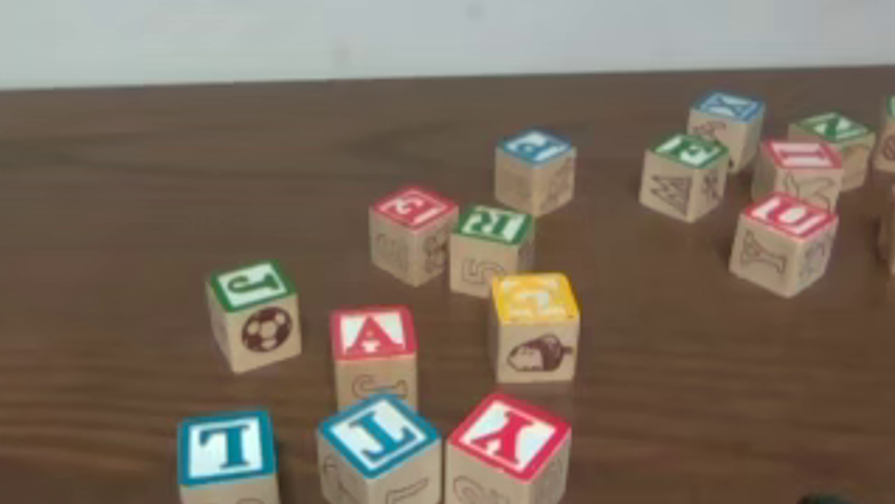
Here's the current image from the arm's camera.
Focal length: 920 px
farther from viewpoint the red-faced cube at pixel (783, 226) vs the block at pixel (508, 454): the red-faced cube
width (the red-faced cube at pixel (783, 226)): 1.5 inches
